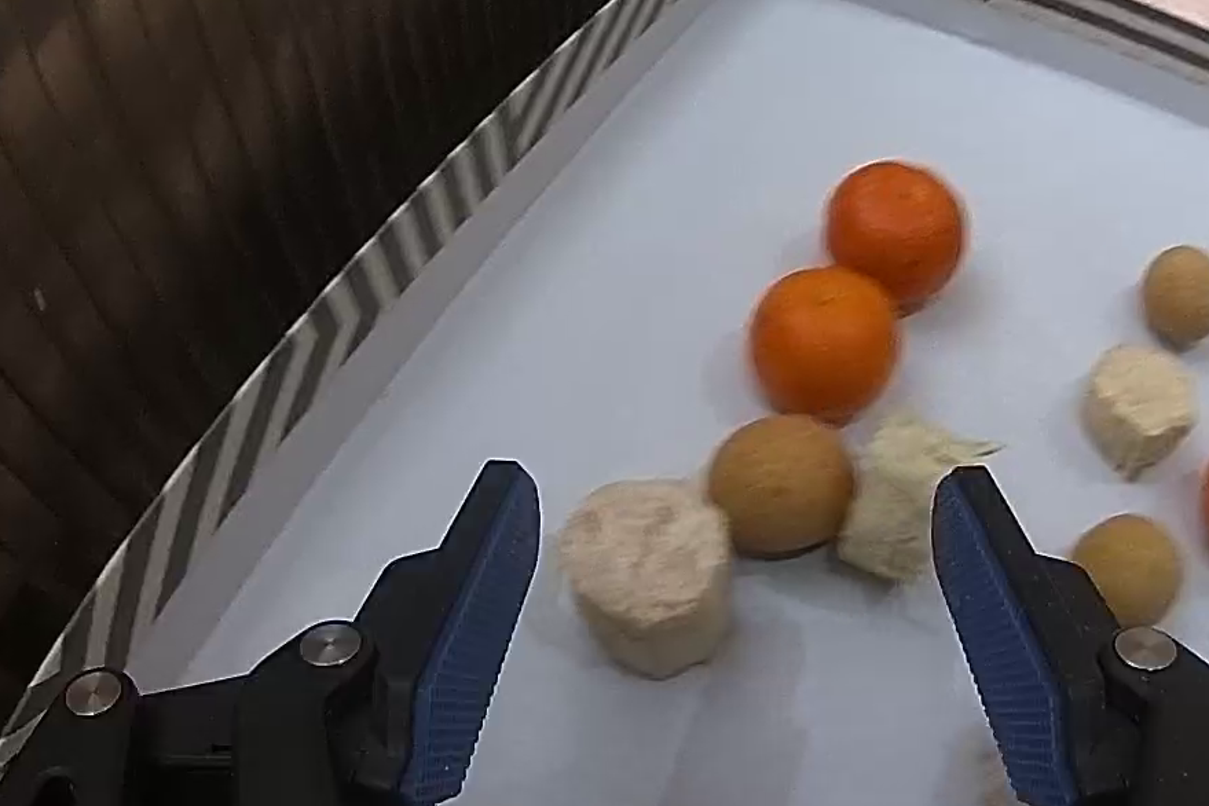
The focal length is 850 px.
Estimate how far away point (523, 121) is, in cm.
19.8
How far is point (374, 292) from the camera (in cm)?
16.4
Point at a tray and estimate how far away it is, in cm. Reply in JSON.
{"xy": [414, 238], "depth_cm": 17.2}
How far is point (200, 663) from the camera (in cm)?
13.1
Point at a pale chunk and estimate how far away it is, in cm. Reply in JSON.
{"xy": [648, 575], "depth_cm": 12.8}
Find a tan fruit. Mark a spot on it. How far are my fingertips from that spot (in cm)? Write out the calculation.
Where the fingertips would meet: pixel (729, 504), depth ~ 13.1 cm
Tan fruit: pixel (781, 502), depth ~ 14.5 cm
Forward = object depth - fingertip depth = 14.5 - 13.1 = 1.4 cm
Right of the fingertips ~ 0.9 cm
Down from the fingertips ~ 0.4 cm
Straight-line distance = sqrt(forward**2 + right**2 + down**2) = sqrt(1.4**2 + 0.9**2 + 0.4**2) = 1.7 cm
